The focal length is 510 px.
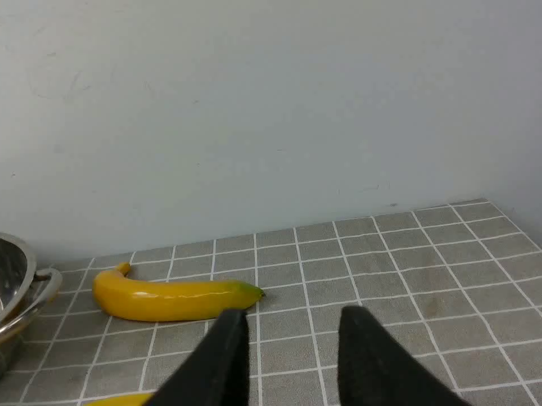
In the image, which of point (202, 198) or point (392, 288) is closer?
point (392, 288)

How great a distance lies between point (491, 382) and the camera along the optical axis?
37.9 centimetres

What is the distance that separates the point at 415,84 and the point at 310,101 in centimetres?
11.9

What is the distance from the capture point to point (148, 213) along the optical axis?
623 mm

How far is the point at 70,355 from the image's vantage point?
47.1cm

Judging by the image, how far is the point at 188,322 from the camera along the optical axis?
1.610 ft

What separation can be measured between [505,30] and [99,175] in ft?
1.567

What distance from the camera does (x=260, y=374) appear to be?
0.417 metres

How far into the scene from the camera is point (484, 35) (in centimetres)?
55.6

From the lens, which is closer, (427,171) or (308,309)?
(308,309)

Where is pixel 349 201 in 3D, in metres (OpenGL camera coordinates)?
(0.098, 0.002, -0.640)

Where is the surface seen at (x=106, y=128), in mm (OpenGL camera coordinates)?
(-182, 83, -570)

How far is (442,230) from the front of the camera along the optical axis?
595mm

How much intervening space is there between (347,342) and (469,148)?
0.572m

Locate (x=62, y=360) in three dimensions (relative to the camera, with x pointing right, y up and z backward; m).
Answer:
(-0.188, -0.143, -0.465)

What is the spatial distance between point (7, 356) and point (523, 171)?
23.92 inches

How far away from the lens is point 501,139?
0.618 meters

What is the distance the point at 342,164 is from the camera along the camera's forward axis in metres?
0.616

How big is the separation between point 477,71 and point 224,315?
551 mm

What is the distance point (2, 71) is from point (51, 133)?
0.076 meters
